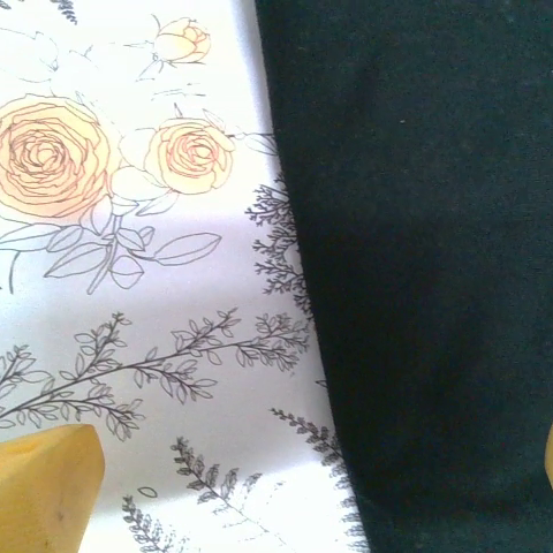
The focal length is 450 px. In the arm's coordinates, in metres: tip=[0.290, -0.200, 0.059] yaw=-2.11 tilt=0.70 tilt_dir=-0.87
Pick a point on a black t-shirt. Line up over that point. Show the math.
Black t-shirt: at (484, 254)
Going straight down, the gripper lands at: (283, 419)
Offset right in the image ≈ 0.073 m
Offset up in the image ≈ 0.055 m
Image right, in the arm's axes = (cos(yaw), sin(yaw)) = (cos(-2.11), sin(-2.11)) = (-0.513, -0.858)
Image up, in the arm's axes = (-sin(yaw), cos(yaw)) = (0.858, -0.513)
Move = offset right * image right + offset up * image up = 0.073 * (-0.513, -0.858) + 0.055 * (0.858, -0.513) = (0.010, -0.091) m
Goal = tip + move = (0.290, -0.200) + (0.010, -0.091) = (0.300, -0.291) m
Length of the move = sqrt(0.010^2 + (-0.091)^2) = 0.092 m
Lined up to begin with (within 0.02 m)? 0.092 >= 0.02, so no
